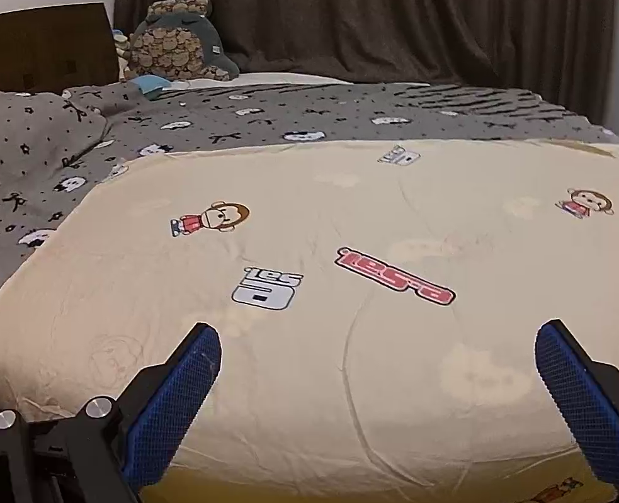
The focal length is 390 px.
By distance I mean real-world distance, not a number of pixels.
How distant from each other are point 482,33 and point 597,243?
150.3cm

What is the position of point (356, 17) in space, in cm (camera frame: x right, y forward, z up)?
(17.2, 146.8, 101.7)

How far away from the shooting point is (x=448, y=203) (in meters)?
0.54

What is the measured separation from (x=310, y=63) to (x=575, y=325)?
163.1cm

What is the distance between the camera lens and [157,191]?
64.4 centimetres

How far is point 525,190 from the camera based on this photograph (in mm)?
560

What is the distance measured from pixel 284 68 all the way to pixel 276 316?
1.58 m

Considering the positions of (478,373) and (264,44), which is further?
(264,44)

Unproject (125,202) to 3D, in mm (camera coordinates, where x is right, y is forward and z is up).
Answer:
(-325, 622, 77)

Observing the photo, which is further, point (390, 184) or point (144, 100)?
point (144, 100)

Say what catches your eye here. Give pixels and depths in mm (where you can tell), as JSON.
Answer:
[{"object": "plush toy", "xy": [179, 45], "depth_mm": 1537}, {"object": "grey blanket", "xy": [2, 177]}, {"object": "cream quilt", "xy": [380, 284], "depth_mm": 400}]

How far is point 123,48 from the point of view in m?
1.53

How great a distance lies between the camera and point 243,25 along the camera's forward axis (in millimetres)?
1618

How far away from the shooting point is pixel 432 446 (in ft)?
0.87

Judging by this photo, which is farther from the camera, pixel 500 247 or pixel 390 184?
pixel 390 184

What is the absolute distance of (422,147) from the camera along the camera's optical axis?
28.81 inches

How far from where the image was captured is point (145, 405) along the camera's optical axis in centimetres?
7.8

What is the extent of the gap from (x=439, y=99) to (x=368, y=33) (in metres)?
0.59
